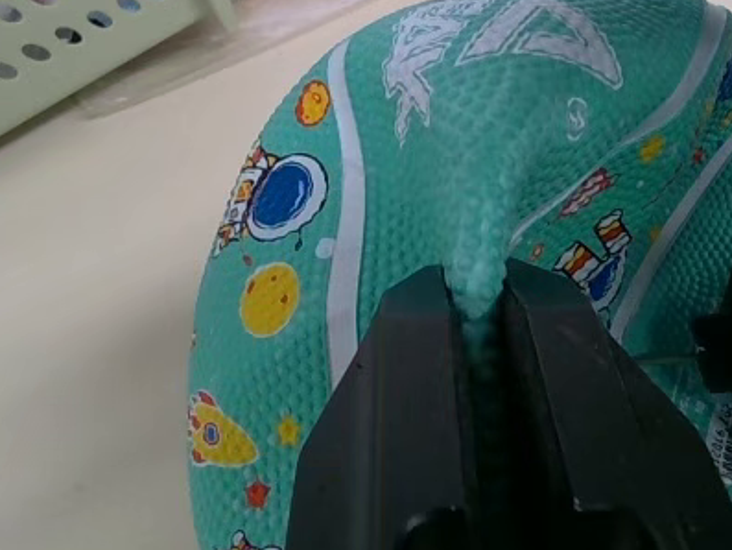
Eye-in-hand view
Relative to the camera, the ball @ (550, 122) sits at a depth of 10.4 centimeters.
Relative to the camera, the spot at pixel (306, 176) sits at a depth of 12.9 centimeters.
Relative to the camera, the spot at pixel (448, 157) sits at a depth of 9.9 centimeters.
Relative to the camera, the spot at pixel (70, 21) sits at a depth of 32.0 centimeters.
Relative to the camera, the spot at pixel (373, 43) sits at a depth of 12.8 centimeters.
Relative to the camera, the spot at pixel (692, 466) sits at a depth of 6.2 centimeters.
